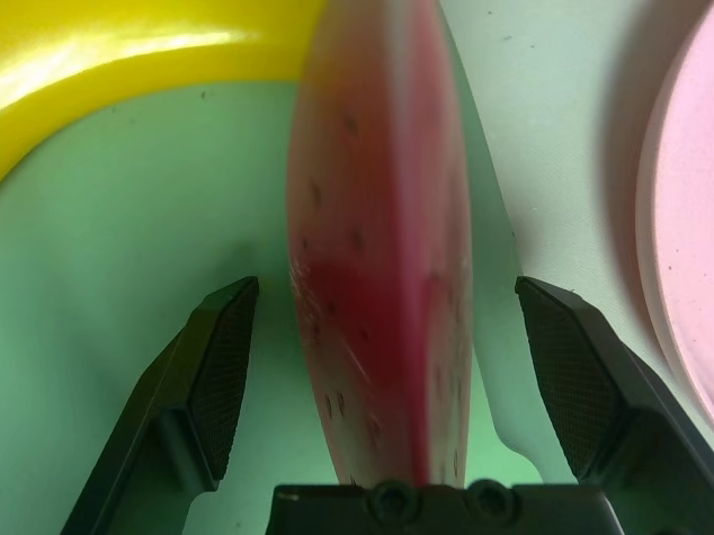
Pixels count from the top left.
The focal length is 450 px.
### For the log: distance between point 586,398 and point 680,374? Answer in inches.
2.9in

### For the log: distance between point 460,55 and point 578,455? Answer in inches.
4.4in

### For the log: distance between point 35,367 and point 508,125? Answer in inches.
6.2in

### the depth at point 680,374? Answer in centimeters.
13.9cm

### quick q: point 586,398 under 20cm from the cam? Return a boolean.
True

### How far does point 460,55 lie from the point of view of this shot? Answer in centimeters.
13.5cm

